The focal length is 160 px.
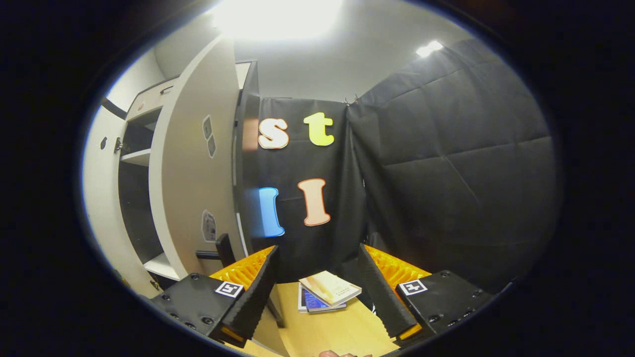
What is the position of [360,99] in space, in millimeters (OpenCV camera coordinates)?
(273, -603, 875)

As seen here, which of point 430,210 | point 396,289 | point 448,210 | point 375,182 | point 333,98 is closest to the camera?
point 396,289

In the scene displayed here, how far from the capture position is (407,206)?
2.030 feet

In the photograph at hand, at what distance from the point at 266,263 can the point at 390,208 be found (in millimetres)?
740

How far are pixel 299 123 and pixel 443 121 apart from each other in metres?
0.80

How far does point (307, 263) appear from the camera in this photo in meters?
0.82

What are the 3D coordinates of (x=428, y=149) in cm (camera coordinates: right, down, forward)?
(43.0, -14.2, 49.9)

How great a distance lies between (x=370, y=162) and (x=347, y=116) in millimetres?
461

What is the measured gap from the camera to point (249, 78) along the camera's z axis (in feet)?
1.06

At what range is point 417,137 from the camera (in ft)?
1.76

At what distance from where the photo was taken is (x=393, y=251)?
0.70 meters

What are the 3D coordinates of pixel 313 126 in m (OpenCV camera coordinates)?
(-0.029, -0.406, 0.959)

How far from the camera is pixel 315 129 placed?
958 millimetres

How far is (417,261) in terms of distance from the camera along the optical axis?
21.18 inches

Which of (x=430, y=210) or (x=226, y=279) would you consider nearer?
(x=226, y=279)

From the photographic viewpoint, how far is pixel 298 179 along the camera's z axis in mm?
860

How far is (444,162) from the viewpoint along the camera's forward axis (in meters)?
0.44

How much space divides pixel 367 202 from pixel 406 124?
54.2cm

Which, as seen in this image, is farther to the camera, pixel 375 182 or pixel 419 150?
pixel 375 182

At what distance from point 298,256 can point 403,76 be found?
48.26 inches

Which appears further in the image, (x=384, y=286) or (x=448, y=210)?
(x=448, y=210)

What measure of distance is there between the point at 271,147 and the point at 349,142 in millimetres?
499

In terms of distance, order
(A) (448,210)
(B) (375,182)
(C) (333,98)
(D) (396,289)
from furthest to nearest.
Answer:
1. (C) (333,98)
2. (B) (375,182)
3. (A) (448,210)
4. (D) (396,289)
